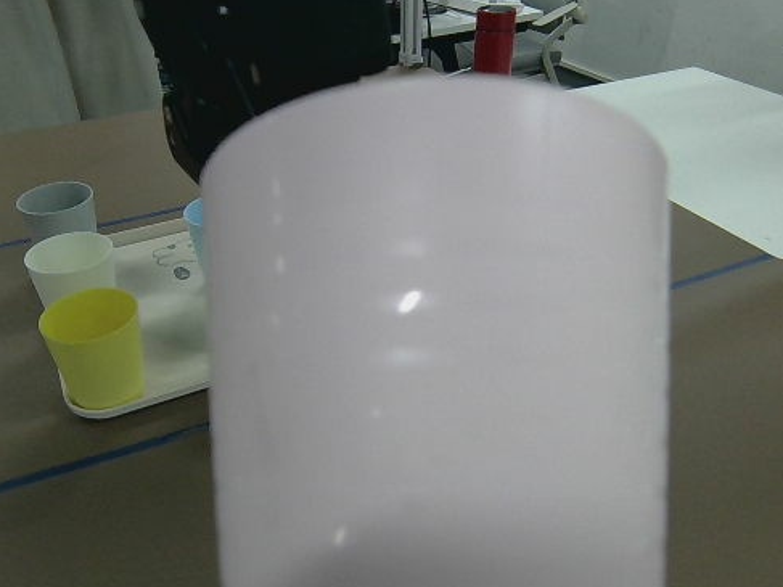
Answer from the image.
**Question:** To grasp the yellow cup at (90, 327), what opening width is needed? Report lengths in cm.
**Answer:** 6.7 cm

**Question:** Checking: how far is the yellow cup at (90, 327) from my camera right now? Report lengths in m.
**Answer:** 0.620 m

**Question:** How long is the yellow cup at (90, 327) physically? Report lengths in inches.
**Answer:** 3.9 in

